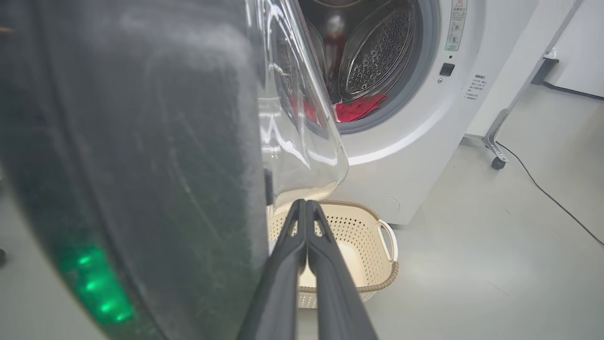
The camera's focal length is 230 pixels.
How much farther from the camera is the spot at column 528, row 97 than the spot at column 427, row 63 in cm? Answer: 148.2 cm
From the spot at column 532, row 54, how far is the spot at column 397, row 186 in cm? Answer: 83.6 cm
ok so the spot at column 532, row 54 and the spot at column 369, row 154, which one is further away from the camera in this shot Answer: the spot at column 532, row 54
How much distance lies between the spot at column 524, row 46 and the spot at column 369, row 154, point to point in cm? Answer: 84.1 cm
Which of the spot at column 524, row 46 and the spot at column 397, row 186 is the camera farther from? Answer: the spot at column 524, row 46
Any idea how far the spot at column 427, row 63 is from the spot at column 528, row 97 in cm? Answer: 227.1 cm
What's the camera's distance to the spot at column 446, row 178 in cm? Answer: 88.8 cm
